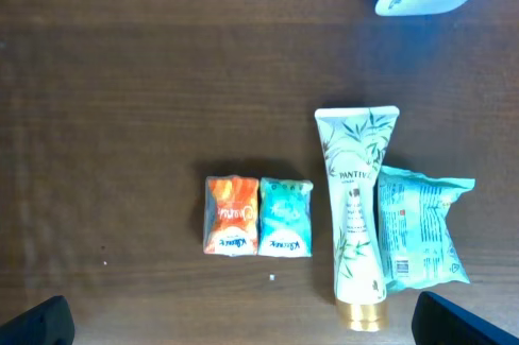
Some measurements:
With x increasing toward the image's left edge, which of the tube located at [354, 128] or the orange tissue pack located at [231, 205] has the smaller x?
the tube
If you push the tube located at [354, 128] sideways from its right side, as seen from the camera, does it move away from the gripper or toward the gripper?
toward the gripper
